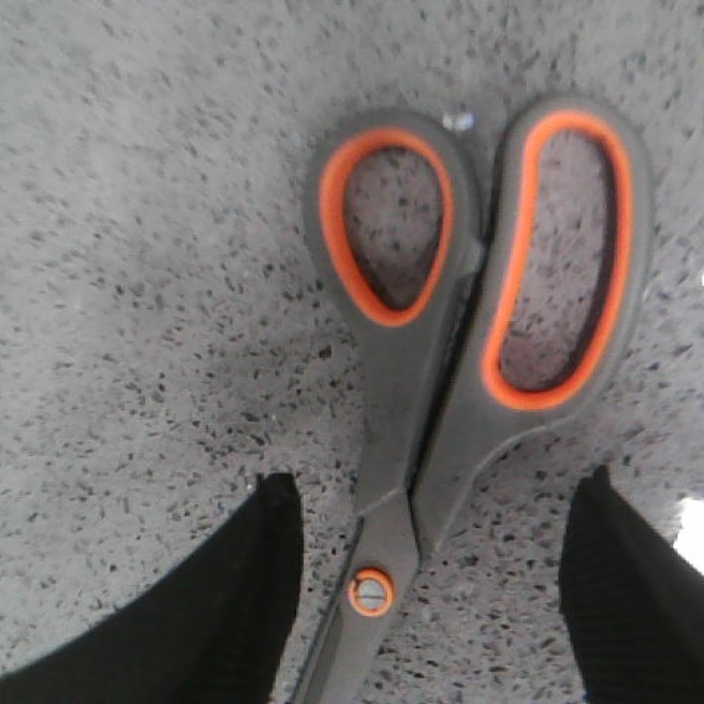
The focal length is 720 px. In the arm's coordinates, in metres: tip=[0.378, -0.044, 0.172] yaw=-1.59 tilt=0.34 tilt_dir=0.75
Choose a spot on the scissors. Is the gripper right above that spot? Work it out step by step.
Scissors: at (443, 411)
Going straight down, the gripper lands at: (478, 449)
Gap right in the picture ≈ -0.009 m
Gap up in the picture ≈ 0.008 m
Picture right, in the arm's axes = (cos(yaw), sin(yaw)) = (cos(-1.59), sin(-1.59)) = (-0.019, -1.000)
Picture up, in the arm's axes = (-sin(yaw), cos(yaw)) = (1.000, -0.019)
Move = gap right * picture right + gap up * picture up = -0.009 * (-0.019, -1.000) + 0.008 * (1.000, -0.019) = (0.008, 0.009) m
Goal = tip + move = (0.378, -0.044) + (0.008, 0.009) = (0.386, -0.035) m
Length of the move = sqrt(0.008^2 + 0.009^2) = 0.012 m
Lined up (within 0.02 m)? 0.012 < 0.02, so yes
